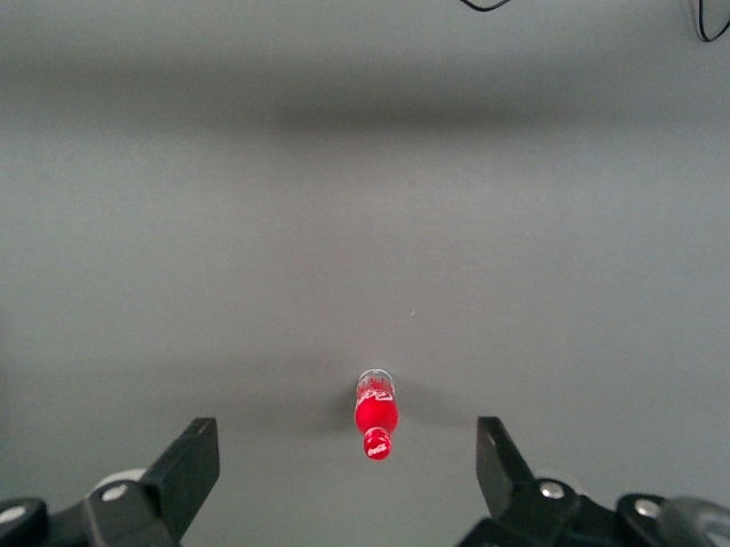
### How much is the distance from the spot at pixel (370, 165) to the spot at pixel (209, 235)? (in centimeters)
About 23.9 centimeters

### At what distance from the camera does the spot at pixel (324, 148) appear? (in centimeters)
About 60.9 centimeters

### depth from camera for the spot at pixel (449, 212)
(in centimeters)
About 61.8 centimeters

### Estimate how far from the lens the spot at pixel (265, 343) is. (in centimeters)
About 63.4 centimeters

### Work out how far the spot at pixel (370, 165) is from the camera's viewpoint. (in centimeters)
About 61.2 centimeters

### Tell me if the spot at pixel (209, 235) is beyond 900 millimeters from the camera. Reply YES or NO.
NO

